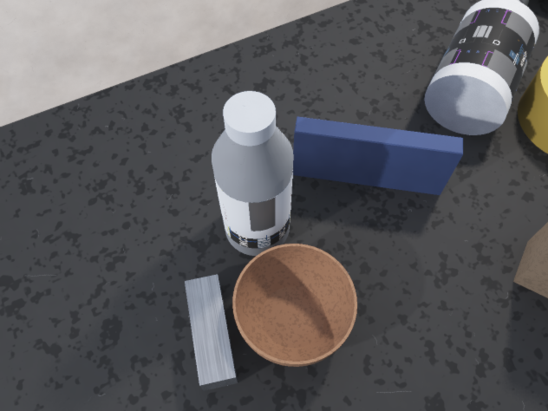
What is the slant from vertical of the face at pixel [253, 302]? around 40 degrees
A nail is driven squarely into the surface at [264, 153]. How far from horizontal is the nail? around 25 degrees
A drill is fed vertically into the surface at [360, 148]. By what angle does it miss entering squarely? around 90 degrees
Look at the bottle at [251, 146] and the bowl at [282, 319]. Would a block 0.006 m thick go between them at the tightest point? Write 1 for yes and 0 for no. 1
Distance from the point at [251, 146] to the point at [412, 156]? around 0.152 m
